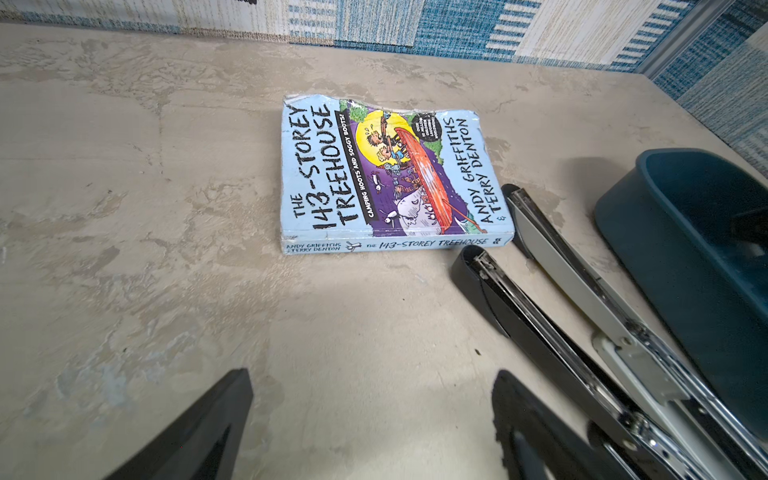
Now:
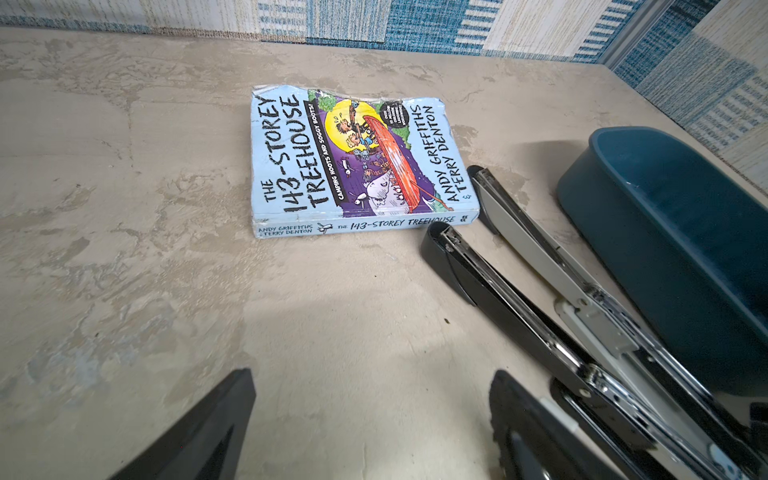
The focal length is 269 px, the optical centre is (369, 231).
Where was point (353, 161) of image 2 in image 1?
[384, 176]
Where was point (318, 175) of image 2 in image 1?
[348, 190]
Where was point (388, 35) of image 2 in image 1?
[418, 39]
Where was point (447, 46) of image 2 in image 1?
[477, 51]
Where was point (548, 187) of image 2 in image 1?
[585, 207]
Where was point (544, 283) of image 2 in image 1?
[581, 314]
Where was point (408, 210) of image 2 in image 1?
[440, 231]
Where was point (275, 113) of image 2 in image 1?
[306, 123]
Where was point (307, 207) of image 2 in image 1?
[337, 224]
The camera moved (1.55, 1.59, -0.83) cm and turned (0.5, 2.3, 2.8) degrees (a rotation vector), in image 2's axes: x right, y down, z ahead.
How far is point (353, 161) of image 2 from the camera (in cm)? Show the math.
Same point in image 1: (384, 176)
Lens distortion: small
Without the rotation = (384, 176) rotated by (-0.5, -2.3, -2.8) degrees = (371, 178)
Shift in x = 371 − 353 = 18 px
Pixels from centre = 371 − 369 = 2 px
Depth = (focal length × move right − pixels from centre × move ahead) ÷ shift = (269 × 1.55 − 2 × (-0.83)) ÷ 18 = (416.95 − (-1.66)) ÷ 18 = 418.61 ÷ 18 = 23.3 cm
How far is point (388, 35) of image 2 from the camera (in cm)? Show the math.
Same point in image 1: (418, 39)
Lens distortion: small, but non-square pixels can throw off triangulation
Depth by eye ≈ 45.3 cm
